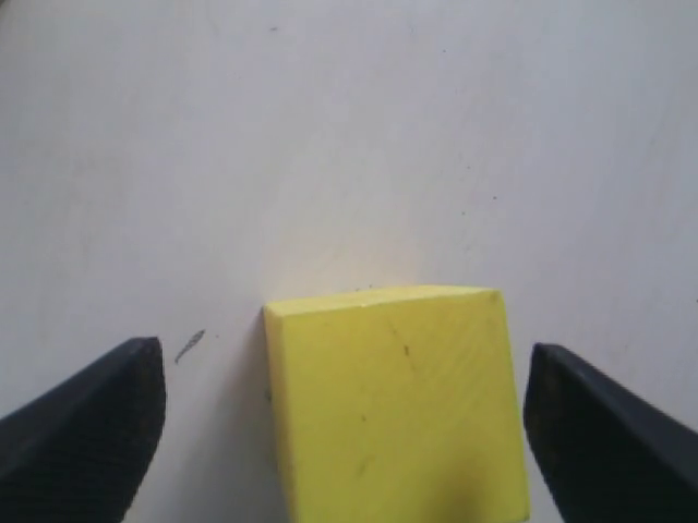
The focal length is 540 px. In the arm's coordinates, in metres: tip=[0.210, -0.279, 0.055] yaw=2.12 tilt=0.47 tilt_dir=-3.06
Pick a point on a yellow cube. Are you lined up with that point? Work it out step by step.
Yellow cube: pixel (393, 404)
Going straight down, the gripper lands at: (345, 372)
Offset right in the picture ≈ 0.011 m
Offset up in the picture ≈ -0.008 m
Picture right, in the arm's axes = (cos(yaw), sin(yaw)) = (cos(2.12), sin(2.12)) = (-0.522, 0.853)
Picture up, in the arm's axes = (-sin(yaw), cos(yaw)) = (-0.853, -0.522)
Move = offset right × picture right + offset up × picture up = 0.011 × (-0.522, 0.853) + (-0.008) × (-0.853, -0.522) = (0.001, 0.014) m
New position = tip + move = (0.210, -0.279) + (0.001, 0.014) = (0.211, -0.265) m
Length of the move = √(0.001² + 0.014²) = 0.014 m
Lined up (within 0.02 m)? 0.014 < 0.02, so yes
